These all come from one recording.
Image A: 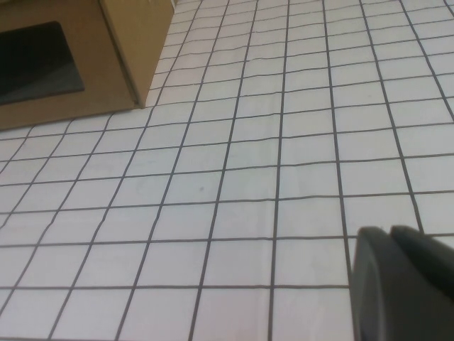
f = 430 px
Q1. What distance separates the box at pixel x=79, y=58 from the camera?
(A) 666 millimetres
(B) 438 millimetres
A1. B

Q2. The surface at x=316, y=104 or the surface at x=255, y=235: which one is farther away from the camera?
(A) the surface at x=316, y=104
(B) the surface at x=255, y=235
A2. A

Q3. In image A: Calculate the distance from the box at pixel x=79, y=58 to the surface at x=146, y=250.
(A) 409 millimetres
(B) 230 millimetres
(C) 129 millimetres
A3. B

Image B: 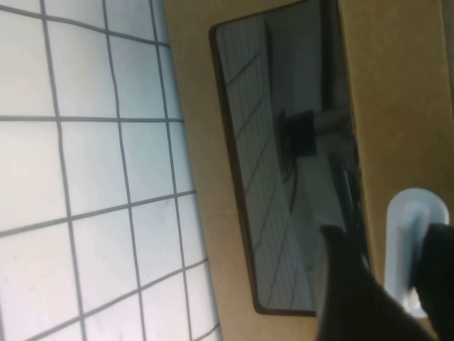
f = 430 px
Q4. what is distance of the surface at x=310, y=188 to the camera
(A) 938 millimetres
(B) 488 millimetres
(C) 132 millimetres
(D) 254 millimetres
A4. D

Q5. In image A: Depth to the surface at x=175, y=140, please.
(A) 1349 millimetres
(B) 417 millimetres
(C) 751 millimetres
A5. B

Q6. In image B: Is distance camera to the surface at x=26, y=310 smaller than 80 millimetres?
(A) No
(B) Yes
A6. A

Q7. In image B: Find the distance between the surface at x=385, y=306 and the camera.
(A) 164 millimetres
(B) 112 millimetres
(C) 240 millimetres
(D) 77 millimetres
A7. D

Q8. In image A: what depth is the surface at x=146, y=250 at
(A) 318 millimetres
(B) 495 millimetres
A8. A

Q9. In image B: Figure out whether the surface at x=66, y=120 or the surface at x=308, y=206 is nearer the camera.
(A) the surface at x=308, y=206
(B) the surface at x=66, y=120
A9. B

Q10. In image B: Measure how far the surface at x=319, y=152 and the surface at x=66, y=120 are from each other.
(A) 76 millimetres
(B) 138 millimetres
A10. B

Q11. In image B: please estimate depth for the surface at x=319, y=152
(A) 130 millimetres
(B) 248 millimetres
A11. B

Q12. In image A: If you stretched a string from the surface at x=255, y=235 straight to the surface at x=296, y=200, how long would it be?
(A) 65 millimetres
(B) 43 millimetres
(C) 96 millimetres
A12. B

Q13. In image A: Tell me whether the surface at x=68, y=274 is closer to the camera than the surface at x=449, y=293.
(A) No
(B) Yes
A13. A

